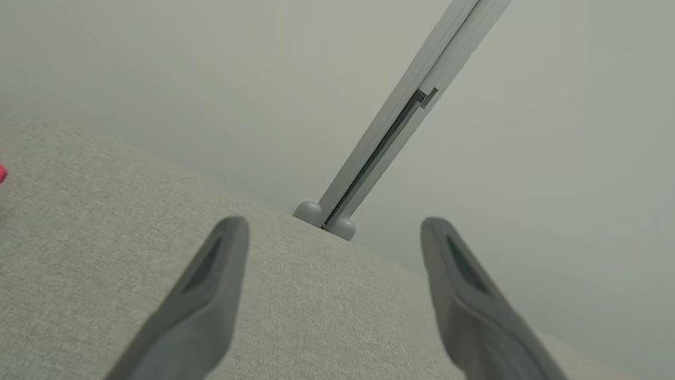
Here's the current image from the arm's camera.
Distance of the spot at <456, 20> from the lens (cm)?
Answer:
approximately 63.2 cm
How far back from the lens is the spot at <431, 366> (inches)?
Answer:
approximately 13.8 in
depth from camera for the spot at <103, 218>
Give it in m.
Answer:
approximately 0.305 m
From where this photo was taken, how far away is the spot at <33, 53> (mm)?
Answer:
approximately 634 mm
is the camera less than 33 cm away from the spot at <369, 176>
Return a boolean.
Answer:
false
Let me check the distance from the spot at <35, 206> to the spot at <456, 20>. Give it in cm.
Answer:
approximately 55.4 cm
